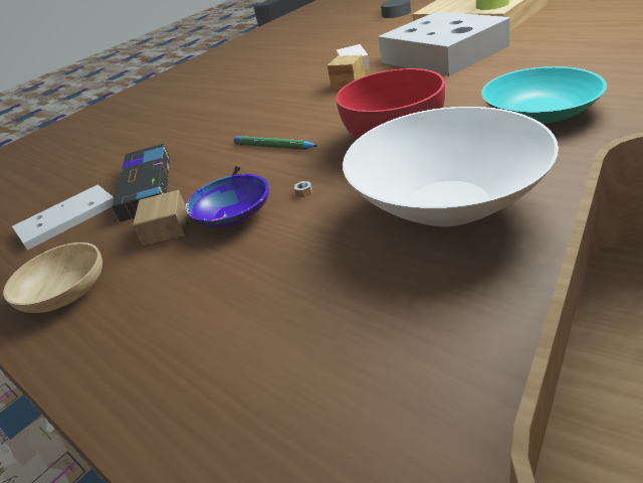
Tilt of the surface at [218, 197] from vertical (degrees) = 52
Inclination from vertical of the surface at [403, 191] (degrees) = 52
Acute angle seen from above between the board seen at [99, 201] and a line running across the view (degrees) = 41
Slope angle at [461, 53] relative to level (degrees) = 90
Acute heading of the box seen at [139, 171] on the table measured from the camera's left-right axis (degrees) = 77
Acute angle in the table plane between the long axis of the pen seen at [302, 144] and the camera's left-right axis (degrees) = 29
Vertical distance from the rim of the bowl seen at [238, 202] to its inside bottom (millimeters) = 20
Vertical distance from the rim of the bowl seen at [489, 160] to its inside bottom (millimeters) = 51
